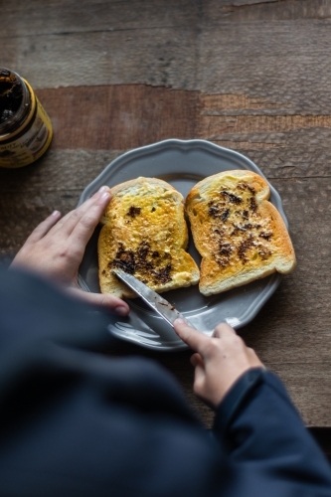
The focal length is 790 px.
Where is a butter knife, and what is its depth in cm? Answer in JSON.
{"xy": [151, 298], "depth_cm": 97.0}
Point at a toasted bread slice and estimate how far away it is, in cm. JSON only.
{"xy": [237, 231], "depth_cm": 99.0}
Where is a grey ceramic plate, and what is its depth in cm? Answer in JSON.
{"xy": [185, 300], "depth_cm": 99.7}
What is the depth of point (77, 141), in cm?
108.5
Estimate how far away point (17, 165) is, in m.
1.069
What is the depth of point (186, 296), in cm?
99.8
